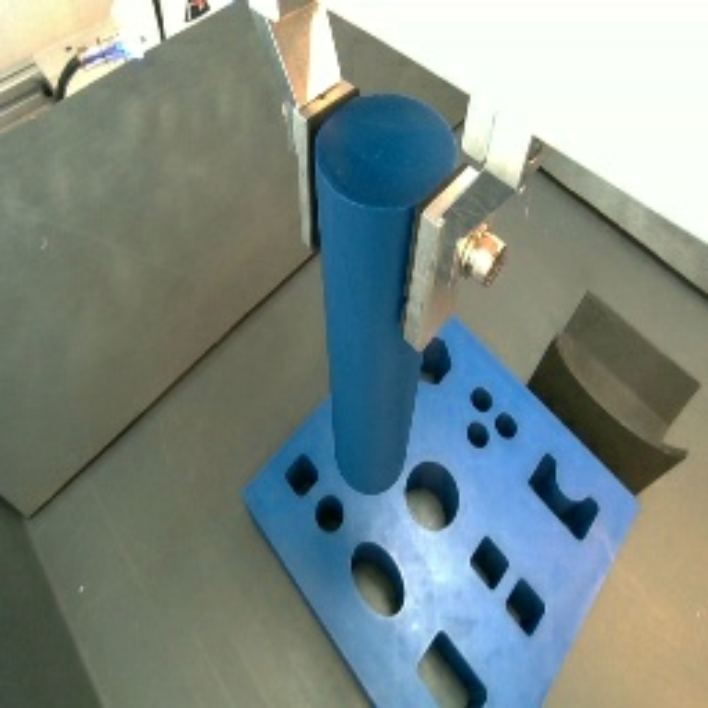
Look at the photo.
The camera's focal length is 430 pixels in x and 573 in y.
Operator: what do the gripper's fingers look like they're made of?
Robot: metal
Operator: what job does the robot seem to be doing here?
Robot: it seems to be putting a round peg into a matching hole in a board.
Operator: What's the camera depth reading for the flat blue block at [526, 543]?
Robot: About 0.331m.
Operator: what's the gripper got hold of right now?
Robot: a blue cylinder
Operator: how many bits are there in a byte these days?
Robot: eight
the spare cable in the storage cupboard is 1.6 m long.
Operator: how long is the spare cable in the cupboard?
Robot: 1.6 m
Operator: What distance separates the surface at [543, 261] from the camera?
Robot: About 0.531m.
